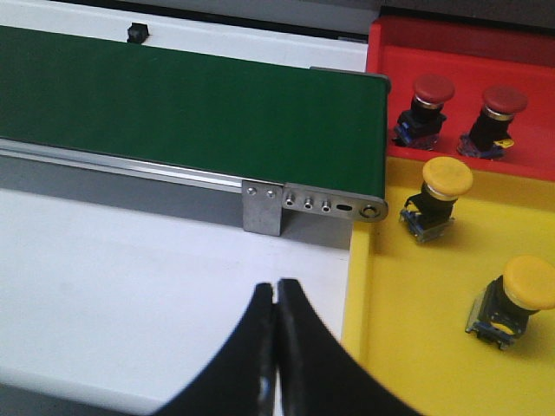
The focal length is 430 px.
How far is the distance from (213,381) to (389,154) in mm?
358

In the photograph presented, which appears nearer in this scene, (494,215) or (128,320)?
(128,320)

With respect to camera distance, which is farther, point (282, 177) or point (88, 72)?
point (88, 72)

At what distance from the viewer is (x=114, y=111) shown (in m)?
0.370

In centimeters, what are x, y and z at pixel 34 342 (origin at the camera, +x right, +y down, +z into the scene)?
(-17.7, 10.6, 31.7)

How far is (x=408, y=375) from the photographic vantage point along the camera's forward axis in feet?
1.006

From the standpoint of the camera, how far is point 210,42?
0.574 m

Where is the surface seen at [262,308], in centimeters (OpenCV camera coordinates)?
(-0.3, 2.5, 9.5)

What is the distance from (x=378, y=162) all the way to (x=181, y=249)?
18.1 centimetres

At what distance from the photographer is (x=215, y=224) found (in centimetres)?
38.5

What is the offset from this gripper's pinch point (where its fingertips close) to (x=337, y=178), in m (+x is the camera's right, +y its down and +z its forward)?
(0.046, -0.047, 0.214)

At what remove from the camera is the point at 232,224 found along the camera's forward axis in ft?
1.265

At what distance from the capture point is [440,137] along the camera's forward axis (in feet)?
1.505

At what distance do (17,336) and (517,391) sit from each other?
362 mm

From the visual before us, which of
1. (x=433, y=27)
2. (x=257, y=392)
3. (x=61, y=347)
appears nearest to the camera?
(x=257, y=392)

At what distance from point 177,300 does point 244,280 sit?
0.183ft

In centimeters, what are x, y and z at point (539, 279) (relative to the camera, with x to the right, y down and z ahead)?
(16.7, 5.1, 27.1)

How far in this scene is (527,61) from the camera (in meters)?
0.542

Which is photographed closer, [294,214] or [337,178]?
[337,178]

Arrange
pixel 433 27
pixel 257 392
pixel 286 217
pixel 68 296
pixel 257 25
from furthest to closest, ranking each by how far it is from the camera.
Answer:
pixel 257 25 > pixel 433 27 > pixel 286 217 > pixel 68 296 > pixel 257 392

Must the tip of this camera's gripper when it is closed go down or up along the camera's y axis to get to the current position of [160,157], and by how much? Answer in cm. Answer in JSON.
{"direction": "up", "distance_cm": 6.4}

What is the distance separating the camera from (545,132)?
18.53 inches

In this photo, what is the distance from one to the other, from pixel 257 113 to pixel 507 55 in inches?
14.43

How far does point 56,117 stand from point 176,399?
358mm

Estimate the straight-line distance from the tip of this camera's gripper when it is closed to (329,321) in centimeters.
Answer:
22.8

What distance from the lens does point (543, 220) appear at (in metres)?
0.394

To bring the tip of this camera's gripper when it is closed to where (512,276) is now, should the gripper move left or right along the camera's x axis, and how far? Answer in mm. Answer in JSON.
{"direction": "right", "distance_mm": 148}
